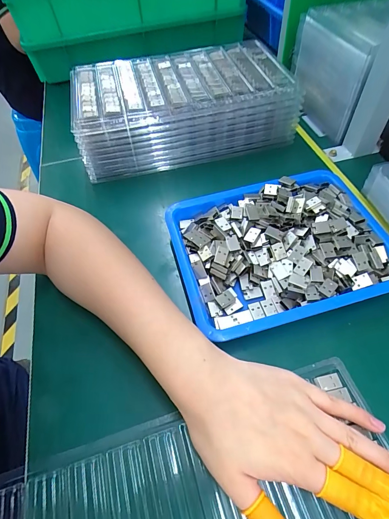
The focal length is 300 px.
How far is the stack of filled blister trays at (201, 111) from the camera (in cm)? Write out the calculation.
Edges: (71, 125), (299, 86)
Physical size ≈ 34.9 cm
Size in the image = √((299 - 71)² + (125 - 86)²) = 231 px
Distance from the camera = focal length · physical size / size in the image = 300 · 34.9 / 231 = 45.3 cm
